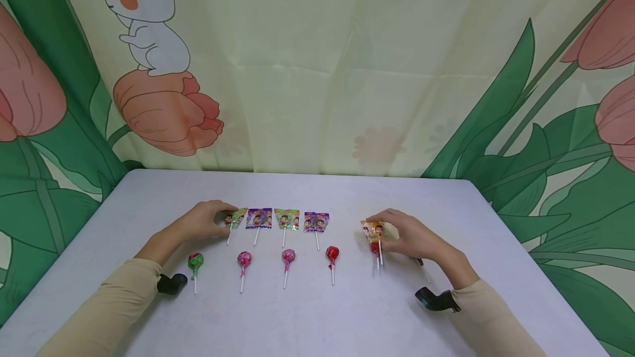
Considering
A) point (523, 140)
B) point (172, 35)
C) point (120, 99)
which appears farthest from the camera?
point (523, 140)

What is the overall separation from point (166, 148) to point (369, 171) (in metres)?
0.56

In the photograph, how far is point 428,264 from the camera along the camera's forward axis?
49.5 cm

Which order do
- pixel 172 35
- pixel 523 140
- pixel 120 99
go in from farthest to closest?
pixel 523 140, pixel 120 99, pixel 172 35

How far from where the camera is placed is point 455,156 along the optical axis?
67.3 centimetres

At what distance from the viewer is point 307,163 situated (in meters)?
0.67

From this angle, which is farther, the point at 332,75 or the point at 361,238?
the point at 361,238

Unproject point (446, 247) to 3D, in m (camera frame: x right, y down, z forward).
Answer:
(0.224, 0.128, 0.392)

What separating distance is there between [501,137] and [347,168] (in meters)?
0.47

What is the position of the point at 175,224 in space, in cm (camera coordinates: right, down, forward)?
(-25.1, 9.2, 41.8)

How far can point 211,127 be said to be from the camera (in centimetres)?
58.1

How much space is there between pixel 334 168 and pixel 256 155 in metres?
0.23

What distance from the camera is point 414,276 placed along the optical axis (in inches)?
18.80

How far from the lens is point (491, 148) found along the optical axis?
2.363 feet

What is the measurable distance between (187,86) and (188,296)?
0.47m

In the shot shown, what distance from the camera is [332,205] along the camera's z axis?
60.1 centimetres

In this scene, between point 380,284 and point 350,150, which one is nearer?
point 380,284

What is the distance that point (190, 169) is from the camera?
667mm

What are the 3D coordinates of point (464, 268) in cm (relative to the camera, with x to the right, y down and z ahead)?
(23.9, 15.9, 37.0)

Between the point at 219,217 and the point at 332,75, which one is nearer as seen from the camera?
the point at 332,75

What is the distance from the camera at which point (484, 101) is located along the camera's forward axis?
54.9cm

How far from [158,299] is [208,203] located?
198mm

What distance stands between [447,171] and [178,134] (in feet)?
2.51
